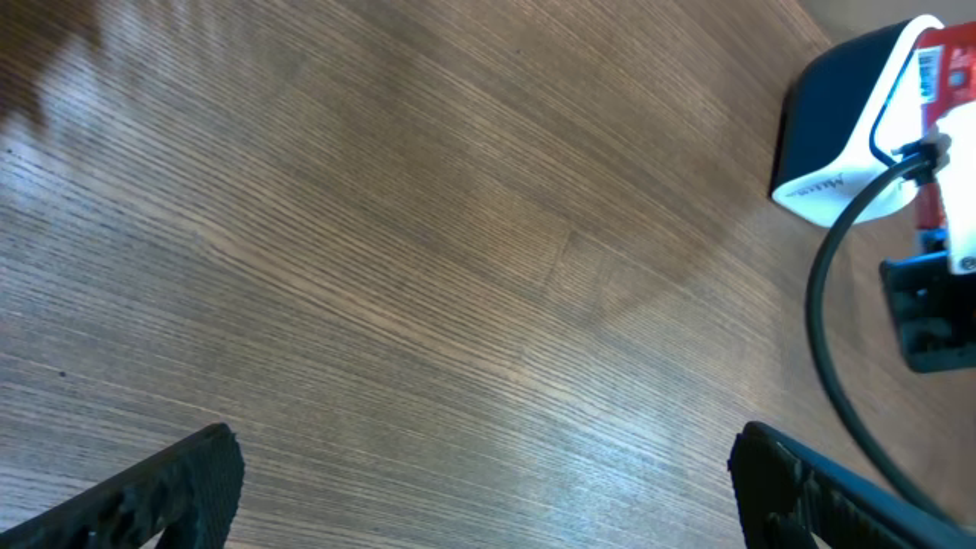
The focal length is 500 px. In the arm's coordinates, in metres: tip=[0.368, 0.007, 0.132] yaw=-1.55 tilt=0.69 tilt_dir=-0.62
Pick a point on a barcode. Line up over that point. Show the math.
Barcode: at (931, 54)
Where the gripper would land: (345, 371)
Error right in the picture ≈ 0.324 m
Error up in the picture ≈ 0.186 m
Picture right, in the arm's axes = (cos(yaw), sin(yaw)) = (cos(-1.55), sin(-1.55)) = (0.021, -1.000)
Picture up, in the arm's axes = (-sin(yaw), cos(yaw)) = (1.000, 0.021)
Move = error right · picture right + error up · picture up = 0.324 · (0.021, -1.000) + 0.186 · (1.000, 0.021) = (0.193, -0.320) m
Target = tip + move = (0.368, 0.007) + (0.193, -0.320) = (0.561, -0.313) m
Distance to move = √(0.193² + (-0.320)²) = 0.374 m
Lined up to begin with (within 0.02 m)? 0.374 ≥ 0.02, so no
